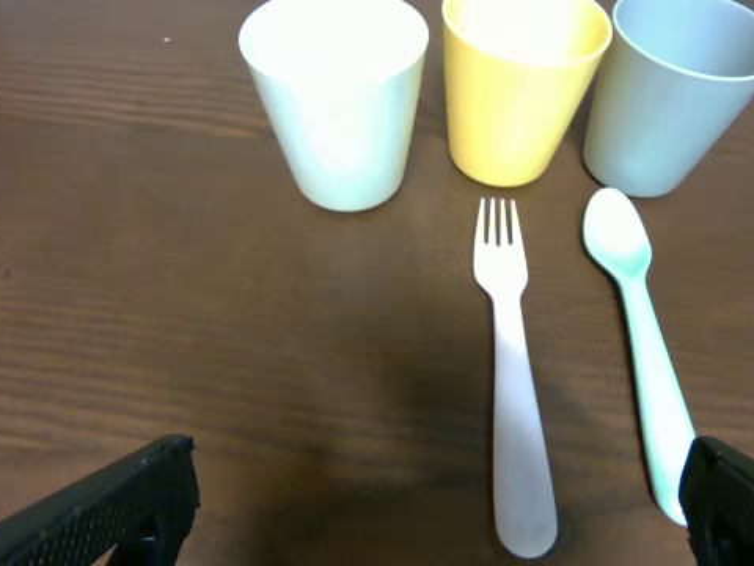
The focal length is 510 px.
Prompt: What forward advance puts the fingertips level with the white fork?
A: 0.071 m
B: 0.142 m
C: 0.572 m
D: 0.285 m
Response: A: 0.071 m

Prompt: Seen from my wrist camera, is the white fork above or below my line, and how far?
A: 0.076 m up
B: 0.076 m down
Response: B: 0.076 m down

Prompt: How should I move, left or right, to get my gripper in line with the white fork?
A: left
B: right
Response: B: right

